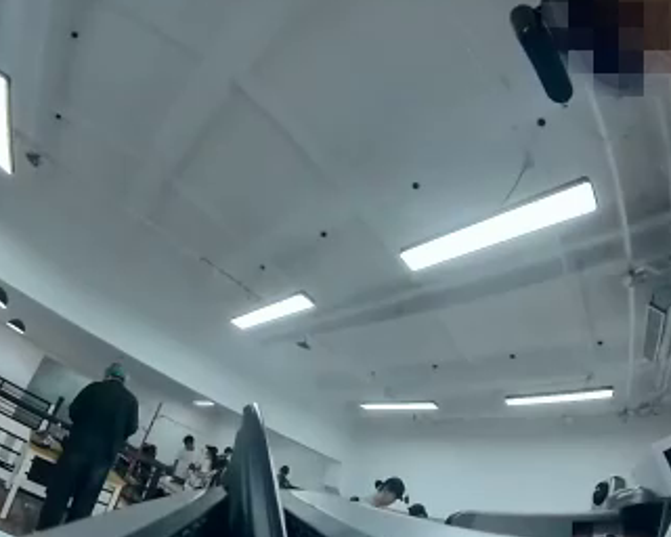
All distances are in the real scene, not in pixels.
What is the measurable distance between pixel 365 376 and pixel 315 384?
3.941 ft

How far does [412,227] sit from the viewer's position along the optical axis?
3.232m

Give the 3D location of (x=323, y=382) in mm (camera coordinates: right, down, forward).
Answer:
(-166, 2220, 5994)

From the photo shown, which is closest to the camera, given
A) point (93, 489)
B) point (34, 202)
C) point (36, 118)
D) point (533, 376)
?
point (93, 489)

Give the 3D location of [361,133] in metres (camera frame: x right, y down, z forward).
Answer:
(0.240, -1.109, 2.663)

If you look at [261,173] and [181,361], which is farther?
[181,361]

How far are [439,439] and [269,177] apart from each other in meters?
5.208

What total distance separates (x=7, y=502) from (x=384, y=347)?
483.8cm

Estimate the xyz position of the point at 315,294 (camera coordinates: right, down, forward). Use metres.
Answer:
(-0.257, 0.343, 4.262)

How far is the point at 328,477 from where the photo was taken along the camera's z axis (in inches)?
229.11

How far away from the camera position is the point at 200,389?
166.42 inches

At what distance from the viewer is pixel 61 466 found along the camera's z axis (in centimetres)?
163.1

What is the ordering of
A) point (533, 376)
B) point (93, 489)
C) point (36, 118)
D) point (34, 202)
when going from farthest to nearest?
point (533, 376) > point (34, 202) > point (36, 118) > point (93, 489)

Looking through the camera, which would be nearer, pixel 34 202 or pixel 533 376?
pixel 34 202

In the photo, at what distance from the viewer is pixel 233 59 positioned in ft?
7.600

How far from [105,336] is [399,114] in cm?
416.7

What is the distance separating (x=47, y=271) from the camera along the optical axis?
306.2 centimetres

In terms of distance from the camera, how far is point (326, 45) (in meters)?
2.189

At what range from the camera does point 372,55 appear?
2205 mm

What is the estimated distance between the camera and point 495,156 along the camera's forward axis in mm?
2550

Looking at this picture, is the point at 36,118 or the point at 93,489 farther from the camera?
the point at 36,118

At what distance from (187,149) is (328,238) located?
5.705ft

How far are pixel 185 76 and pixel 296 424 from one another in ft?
18.066
